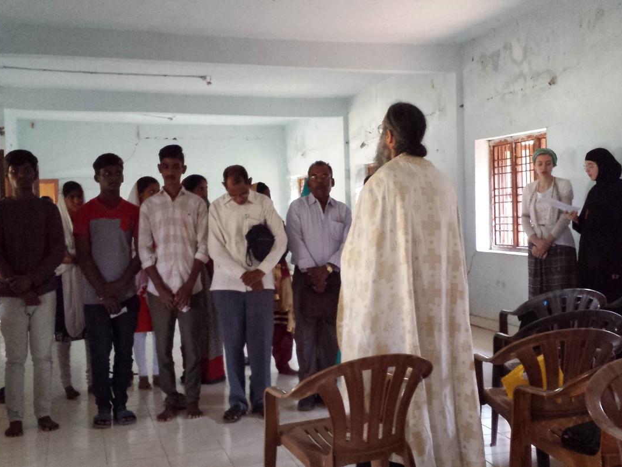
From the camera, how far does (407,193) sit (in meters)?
2.56

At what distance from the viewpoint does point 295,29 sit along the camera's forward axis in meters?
6.54

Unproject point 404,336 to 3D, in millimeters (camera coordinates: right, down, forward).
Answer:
(360, 397, 2553)

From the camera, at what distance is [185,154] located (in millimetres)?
12699

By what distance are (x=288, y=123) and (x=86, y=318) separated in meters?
9.85

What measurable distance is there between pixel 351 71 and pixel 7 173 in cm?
442

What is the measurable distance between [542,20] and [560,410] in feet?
14.9

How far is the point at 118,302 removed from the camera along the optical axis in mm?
3875

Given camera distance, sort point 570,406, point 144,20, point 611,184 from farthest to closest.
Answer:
1. point 144,20
2. point 611,184
3. point 570,406

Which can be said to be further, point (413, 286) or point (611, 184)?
point (611, 184)

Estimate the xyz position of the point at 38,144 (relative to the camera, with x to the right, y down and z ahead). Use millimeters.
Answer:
(-4888, -1593, 11954)

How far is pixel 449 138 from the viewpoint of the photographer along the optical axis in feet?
24.6

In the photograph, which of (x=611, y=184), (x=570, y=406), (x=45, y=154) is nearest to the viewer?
(x=570, y=406)

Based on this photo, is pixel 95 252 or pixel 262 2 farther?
pixel 262 2

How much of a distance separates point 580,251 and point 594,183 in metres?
0.64

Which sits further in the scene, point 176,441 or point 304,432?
point 176,441

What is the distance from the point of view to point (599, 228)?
4.92 metres

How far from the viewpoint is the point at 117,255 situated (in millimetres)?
3961

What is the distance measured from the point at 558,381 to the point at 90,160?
11042mm

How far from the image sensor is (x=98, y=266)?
3.93 m

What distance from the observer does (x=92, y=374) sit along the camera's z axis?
397 centimetres

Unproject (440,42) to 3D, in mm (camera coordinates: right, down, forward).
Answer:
(1411, -2081, 7251)

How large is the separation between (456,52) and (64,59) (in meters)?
4.20
